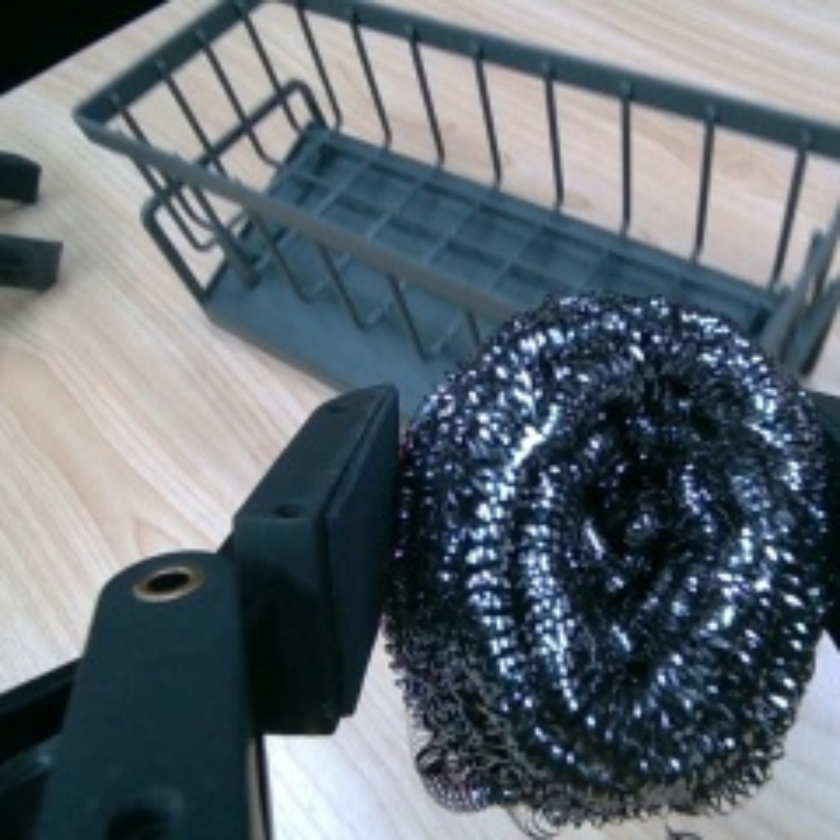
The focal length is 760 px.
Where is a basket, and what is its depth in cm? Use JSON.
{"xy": [414, 173], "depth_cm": 30.1}
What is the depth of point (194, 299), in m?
0.31
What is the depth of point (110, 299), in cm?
34.5
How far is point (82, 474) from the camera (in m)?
0.29
